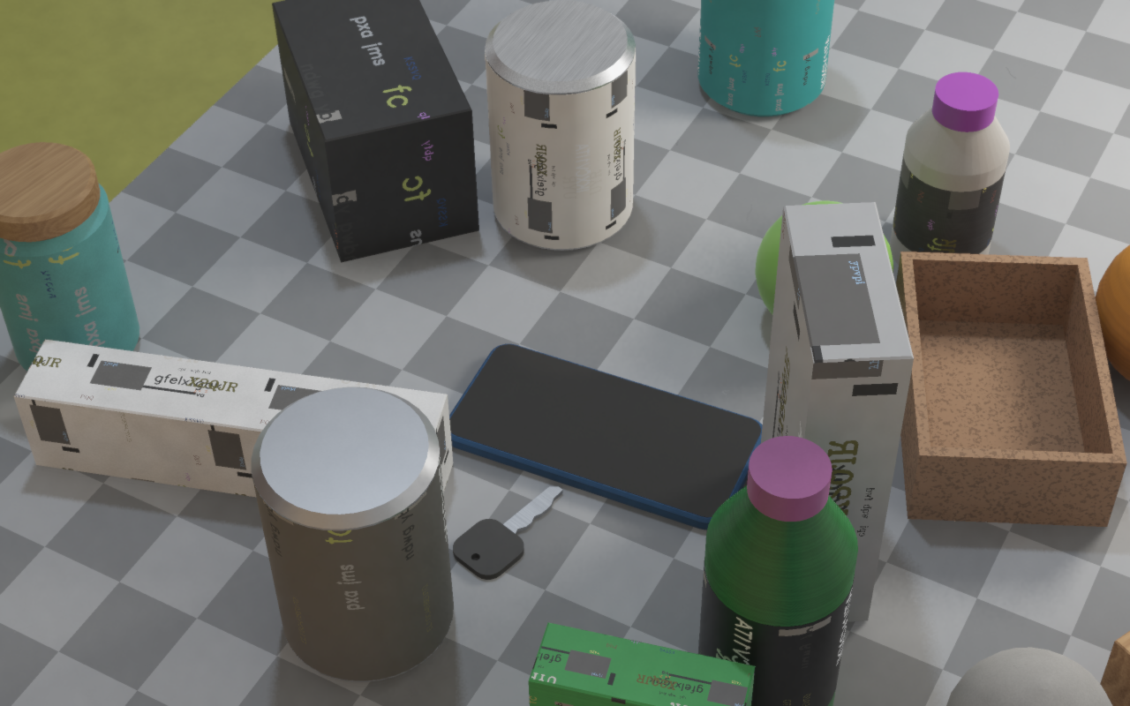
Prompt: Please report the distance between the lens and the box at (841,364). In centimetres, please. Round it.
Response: Somewhere near 69 centimetres.

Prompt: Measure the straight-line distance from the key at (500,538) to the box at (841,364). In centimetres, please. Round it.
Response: Close to 21 centimetres.

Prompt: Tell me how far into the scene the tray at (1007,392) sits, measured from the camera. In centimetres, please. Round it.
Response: Around 90 centimetres.

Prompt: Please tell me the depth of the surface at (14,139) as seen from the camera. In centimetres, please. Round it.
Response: Estimated at 224 centimetres.

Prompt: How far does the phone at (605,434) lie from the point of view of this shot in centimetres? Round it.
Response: Its depth is about 87 centimetres.

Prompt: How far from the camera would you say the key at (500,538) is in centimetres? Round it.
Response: Close to 84 centimetres.

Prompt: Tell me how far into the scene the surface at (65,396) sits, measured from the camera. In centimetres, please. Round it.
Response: Roughly 84 centimetres from the viewpoint.

